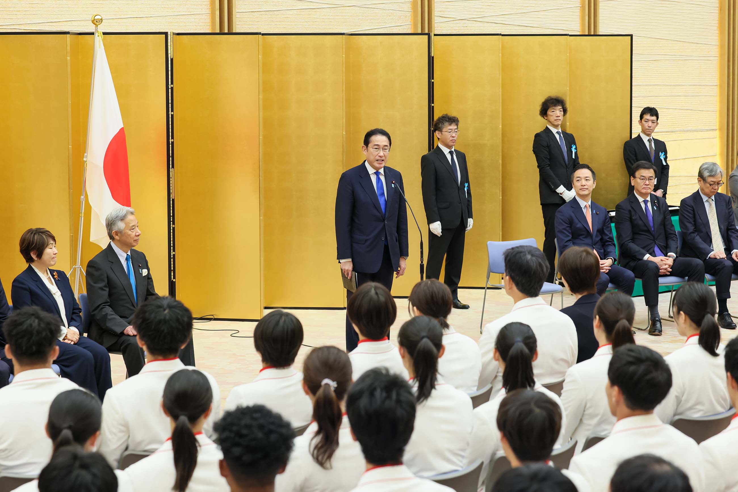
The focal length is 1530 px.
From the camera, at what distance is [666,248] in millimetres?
12375

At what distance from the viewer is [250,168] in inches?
498

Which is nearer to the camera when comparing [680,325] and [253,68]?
[680,325]

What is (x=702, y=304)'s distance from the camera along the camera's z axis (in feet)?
18.8

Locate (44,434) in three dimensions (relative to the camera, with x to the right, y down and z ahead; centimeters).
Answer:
(-102, 59, 480)

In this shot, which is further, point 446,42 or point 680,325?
point 446,42

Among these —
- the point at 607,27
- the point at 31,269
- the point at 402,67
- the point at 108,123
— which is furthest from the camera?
the point at 607,27

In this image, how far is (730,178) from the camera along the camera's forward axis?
14.4 meters

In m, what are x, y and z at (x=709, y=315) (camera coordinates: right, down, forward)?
(1.25, 0.25, 5.60)

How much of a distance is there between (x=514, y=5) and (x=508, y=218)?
2.33 metres

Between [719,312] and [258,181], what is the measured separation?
3.87m

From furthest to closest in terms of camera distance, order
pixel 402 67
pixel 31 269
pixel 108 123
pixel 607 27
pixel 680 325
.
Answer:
pixel 607 27 > pixel 402 67 > pixel 108 123 > pixel 31 269 > pixel 680 325

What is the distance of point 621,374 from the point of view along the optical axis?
409 cm

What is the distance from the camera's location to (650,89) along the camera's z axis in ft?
55.9

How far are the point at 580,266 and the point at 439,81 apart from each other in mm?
7871

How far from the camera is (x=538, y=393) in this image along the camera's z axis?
360cm

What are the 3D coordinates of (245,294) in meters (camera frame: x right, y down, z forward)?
(-1.03, 0.41, 12.87)

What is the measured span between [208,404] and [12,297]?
158 inches

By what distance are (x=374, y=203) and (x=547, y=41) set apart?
5291 mm

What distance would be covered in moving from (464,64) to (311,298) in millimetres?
2749

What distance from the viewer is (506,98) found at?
15117 millimetres

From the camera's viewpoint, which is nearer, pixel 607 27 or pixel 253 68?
pixel 253 68

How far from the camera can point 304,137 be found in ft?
43.9
